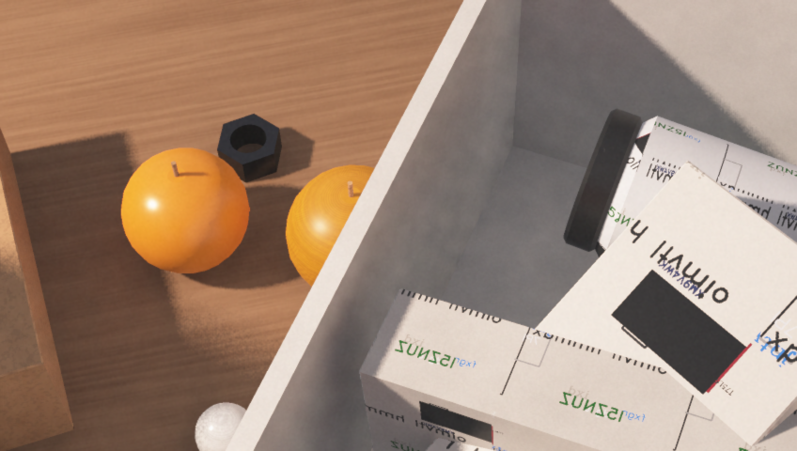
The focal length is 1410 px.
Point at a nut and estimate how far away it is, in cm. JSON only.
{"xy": [250, 134], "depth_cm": 80.1}
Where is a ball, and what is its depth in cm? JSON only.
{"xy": [218, 426], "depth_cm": 66.9}
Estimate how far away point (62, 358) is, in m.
0.727
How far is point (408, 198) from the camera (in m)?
0.608
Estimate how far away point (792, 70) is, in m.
0.668
